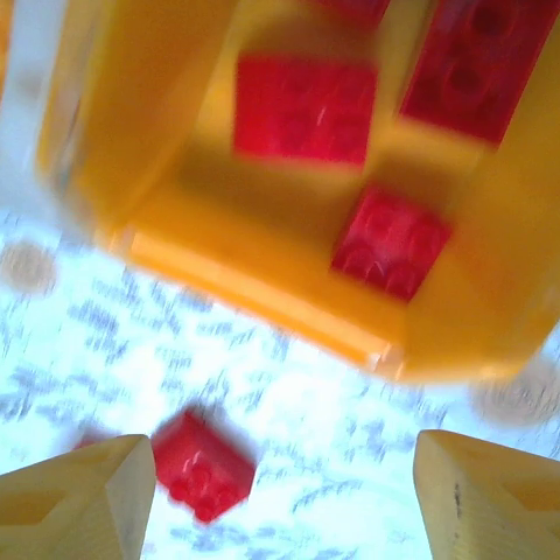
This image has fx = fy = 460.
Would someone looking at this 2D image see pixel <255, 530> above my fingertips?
No
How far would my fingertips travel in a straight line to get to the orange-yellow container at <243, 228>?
Around 9.5 cm
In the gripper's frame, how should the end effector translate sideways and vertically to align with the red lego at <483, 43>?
5.8 cm to the right, then 7.8 cm up
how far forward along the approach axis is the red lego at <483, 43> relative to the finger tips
Around 7.4 cm
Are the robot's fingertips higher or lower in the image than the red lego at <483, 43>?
Lower
